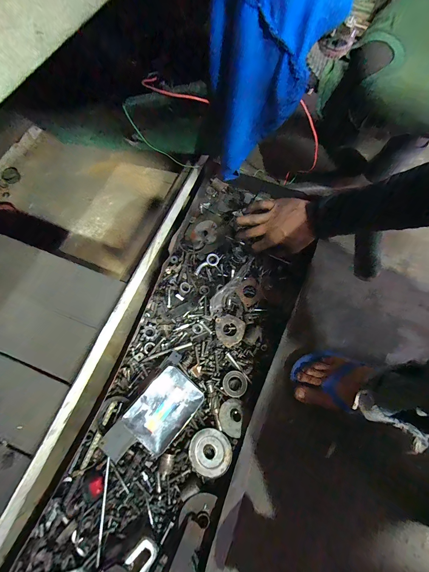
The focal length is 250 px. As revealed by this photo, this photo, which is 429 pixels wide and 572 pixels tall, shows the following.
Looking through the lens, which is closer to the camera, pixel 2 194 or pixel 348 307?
pixel 348 307

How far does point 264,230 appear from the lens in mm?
467

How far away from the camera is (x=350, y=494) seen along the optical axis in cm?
48.3

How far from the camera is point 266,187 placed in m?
0.611

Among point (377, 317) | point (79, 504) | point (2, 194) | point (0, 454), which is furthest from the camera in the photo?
point (2, 194)

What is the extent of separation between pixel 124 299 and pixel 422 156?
28.33 inches

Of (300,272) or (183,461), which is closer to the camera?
(183,461)

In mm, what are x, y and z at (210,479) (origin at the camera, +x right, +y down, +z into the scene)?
(-7, 330, 419)

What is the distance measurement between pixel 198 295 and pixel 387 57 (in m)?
0.553

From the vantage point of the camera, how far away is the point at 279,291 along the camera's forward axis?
54.9cm

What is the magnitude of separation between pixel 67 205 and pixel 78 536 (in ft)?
2.218

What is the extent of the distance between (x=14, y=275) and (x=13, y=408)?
214 millimetres

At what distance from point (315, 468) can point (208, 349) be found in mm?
341

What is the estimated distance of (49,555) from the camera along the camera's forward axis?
0.365 m

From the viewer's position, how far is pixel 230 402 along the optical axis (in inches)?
17.75

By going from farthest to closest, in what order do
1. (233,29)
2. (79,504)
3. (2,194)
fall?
1. (2,194)
2. (79,504)
3. (233,29)

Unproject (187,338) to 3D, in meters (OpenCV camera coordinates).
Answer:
(-0.055, 0.109, 0.509)

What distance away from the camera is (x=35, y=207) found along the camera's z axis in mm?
625

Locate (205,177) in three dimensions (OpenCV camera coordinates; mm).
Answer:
(-23, -286, 647)

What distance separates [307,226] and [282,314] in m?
0.199

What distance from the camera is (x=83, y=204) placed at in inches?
25.23

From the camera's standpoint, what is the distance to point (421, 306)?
56.9 cm

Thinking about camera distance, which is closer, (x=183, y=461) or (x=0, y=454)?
(x=0, y=454)
